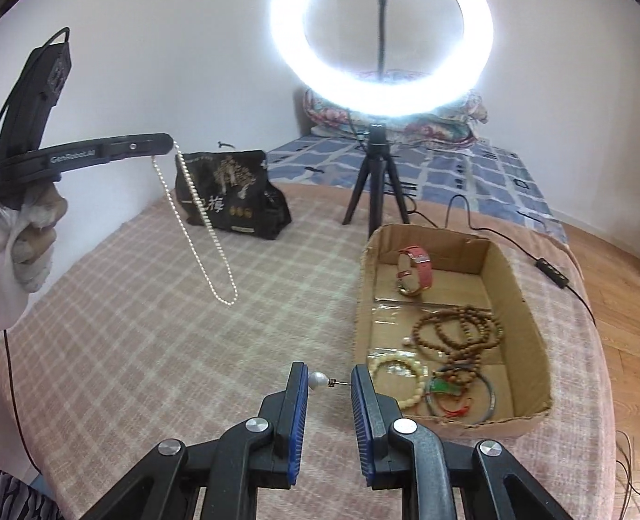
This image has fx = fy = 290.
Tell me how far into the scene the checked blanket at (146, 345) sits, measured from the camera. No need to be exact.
Approximately 301 millimeters
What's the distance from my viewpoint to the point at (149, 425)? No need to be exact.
Approximately 216 millimeters
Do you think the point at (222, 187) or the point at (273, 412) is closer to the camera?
The point at (273, 412)
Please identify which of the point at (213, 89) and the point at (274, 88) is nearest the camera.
The point at (213, 89)
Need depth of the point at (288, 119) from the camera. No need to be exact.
Approximately 1132 millimeters
